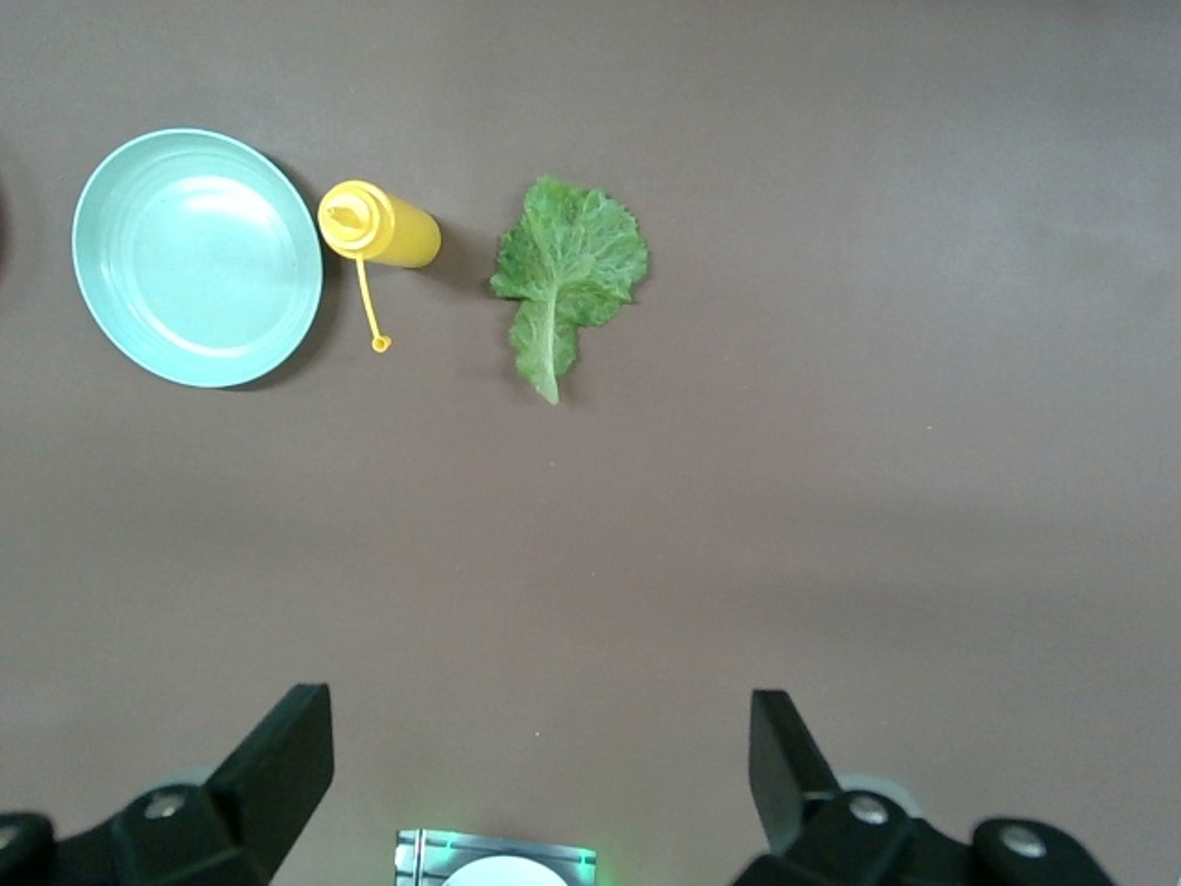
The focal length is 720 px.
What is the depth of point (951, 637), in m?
0.65
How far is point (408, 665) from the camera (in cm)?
66.4
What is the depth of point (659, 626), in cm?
65.1
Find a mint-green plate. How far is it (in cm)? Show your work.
Position in the image: (198, 268)
Edges: (123, 145), (271, 368)
Size in pixels = sqrt((271 - 123)^2 + (368 - 145)^2) = 268 px
Real size: about 20.0 cm
Depth = focal length * real size / size in pixels = 720 * 20.0 / 268 = 53.7 cm
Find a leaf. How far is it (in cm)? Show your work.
Position in the image: (572, 259)
Edges: (509, 343), (613, 199)
Size in pixels = sqrt((613 - 509)^2 + (343 - 199)^2) = 178 px
Real size: about 14.1 cm
Depth = focal length * real size / size in pixels = 720 * 14.1 / 178 = 57.0 cm
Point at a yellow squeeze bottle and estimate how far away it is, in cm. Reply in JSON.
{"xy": [366, 226], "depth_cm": 43.3}
